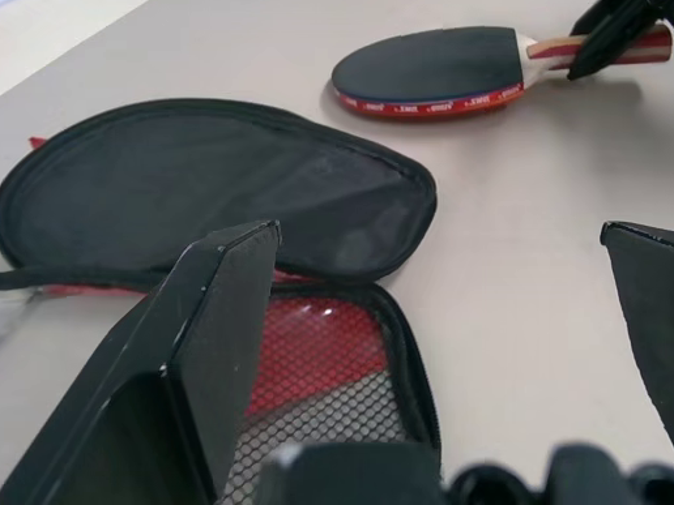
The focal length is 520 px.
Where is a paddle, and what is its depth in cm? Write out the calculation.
Position in the image: (433, 71)
Edge pixels: (332, 84), (571, 61)
Size in the image = √((571 − 332)² + (84 − 61)²) = 240 px
True size ≈ 18.4 cm
Depth = focal length × true size ÷ size in the image = 520 × 18.4 ÷ 240 = 39.9 cm
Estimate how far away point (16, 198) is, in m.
0.32
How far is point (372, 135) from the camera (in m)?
0.38
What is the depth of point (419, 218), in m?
0.29
